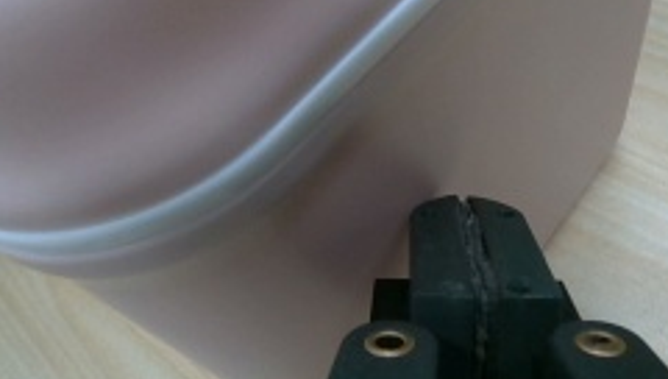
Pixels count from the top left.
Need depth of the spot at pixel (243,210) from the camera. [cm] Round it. 7 cm
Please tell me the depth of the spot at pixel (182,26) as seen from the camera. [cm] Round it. 7 cm
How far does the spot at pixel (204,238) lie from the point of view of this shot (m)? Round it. 0.07 m
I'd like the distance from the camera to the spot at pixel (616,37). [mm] 151 mm
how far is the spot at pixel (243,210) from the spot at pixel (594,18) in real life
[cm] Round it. 9 cm
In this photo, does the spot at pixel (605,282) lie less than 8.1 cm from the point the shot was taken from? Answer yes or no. no
